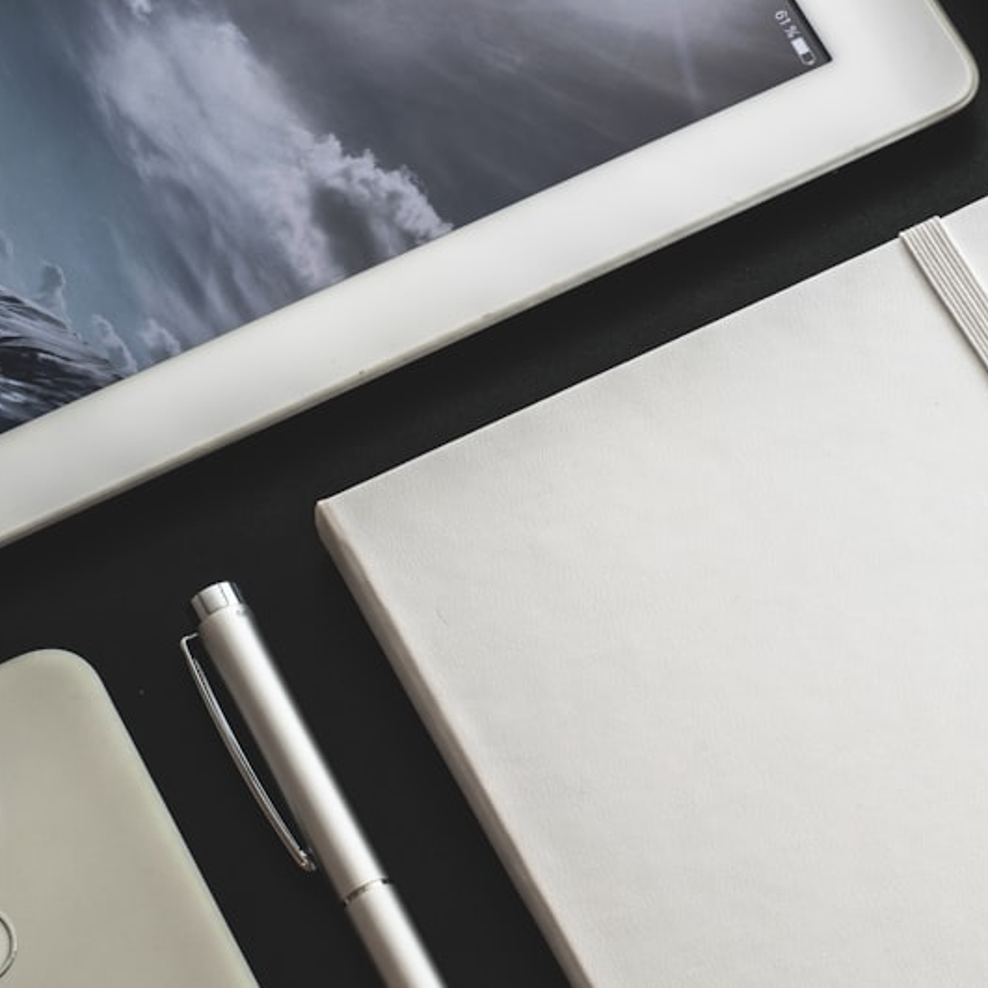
Looking through the camera, the pen clip @ (244, 760) is about 18in away.
The depth of the pen cap @ (285, 739) is 18in.
The camera depth at the spot at pixel (789, 350) is 19in.
The camera sees the spot at pixel (985, 454) at a depth of 18in.
